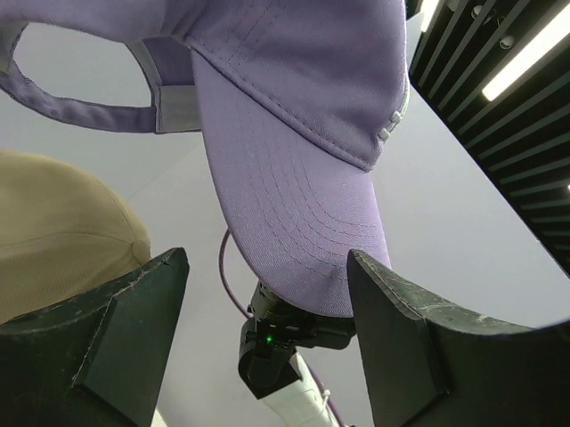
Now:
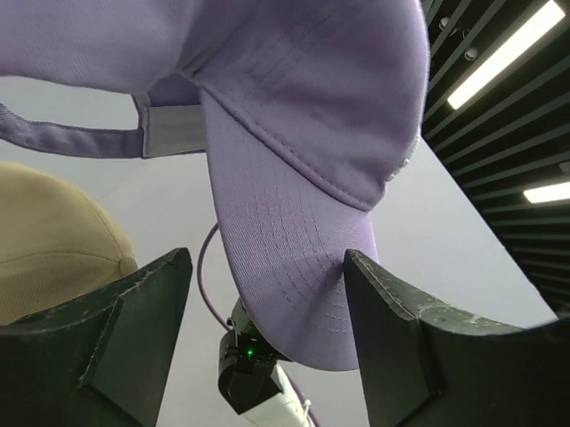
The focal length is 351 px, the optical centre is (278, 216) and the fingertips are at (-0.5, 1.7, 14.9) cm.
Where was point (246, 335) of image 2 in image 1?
[265, 321]
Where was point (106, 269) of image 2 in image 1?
[119, 250]
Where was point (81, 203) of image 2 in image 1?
[98, 189]
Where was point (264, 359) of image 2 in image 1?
[282, 345]
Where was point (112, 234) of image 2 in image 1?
[127, 219]
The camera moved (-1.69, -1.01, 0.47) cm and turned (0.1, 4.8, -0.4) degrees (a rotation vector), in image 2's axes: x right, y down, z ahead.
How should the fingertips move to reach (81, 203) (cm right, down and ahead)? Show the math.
Match in image 1: (98, 189)
Lens distortion: small
With the camera's turn undone = (98, 189) rotated by (-0.1, -4.8, 0.4) degrees = (59, 187)
Disparity in x = 59 - 81 = -22 px
Pixels from centre = 59 - 278 = -219 px
Depth = (focal length * move right - pixels from centre * move ahead) / disparity = (351 * (-1.69) - (-219) * 0.47) / (-22) = (-593.19 - (-102.93)) / (-22) = -490.26 / (-22) = 22.3 cm
Right of the camera = (x - centre x) * depth / focal length = (81 - 278) * 22.3 / 351 = -12.5 cm
Down from the camera = (y - centre y) * depth / focal length = (203 - 216) * 22.3 / 351 = -0.8 cm
From the fingertips = (right, down, depth) - fingertips = (-12.5, -0.8, 22.3) - (-0.5, 1.7, 14.9) = (-12.0, -2.5, 7.4) cm
Would closing now pinch that exact spot? no
